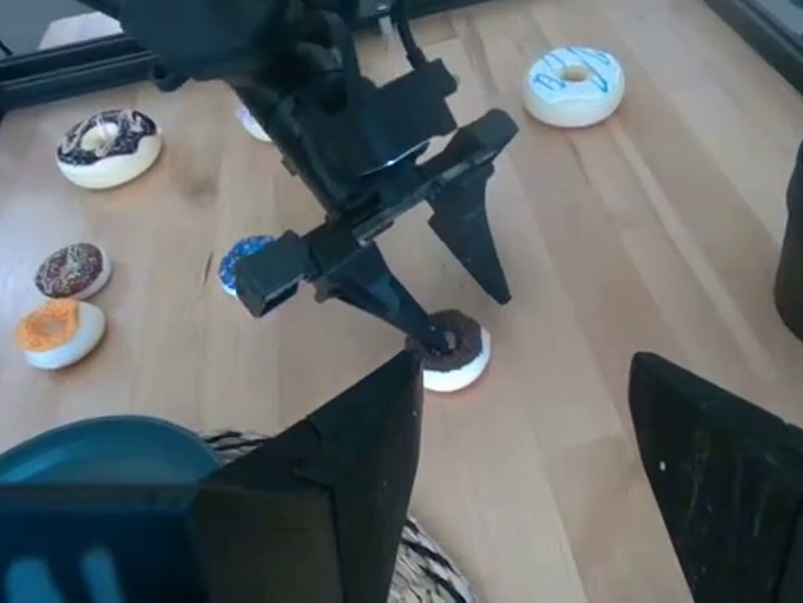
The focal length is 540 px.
Prompt: If I widen the canvas only on the side opposite where the white donut at (574, 84) lies relative to the gripper, do I extend the left or right edge?
Response: left

Prompt: To get rid of the mini donut at (62, 329) with a single half-width crop, which side should I cut away, left or right?
Response: left

Prompt: Would it be a mistake to describe the mini donut at (62, 329) as being to the right of the white donut at (574, 84) in this photo?
Response: yes

